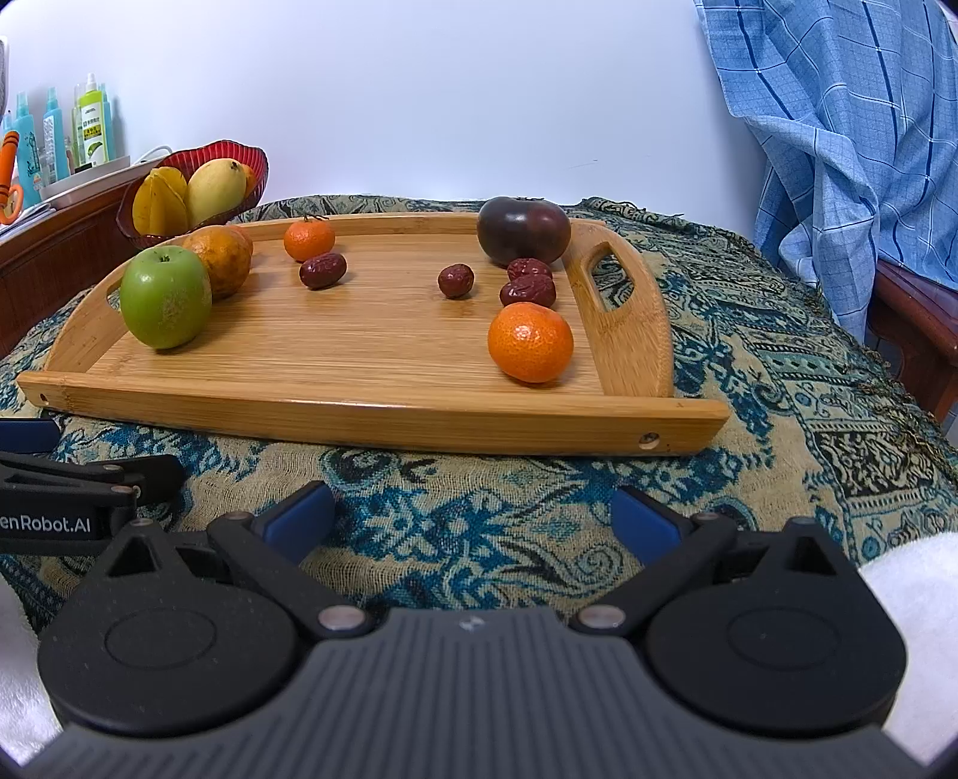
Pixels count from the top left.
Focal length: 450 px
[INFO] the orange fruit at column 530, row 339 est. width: 0.04 m.
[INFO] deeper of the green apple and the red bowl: The red bowl.
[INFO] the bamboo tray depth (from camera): 0.21 m.
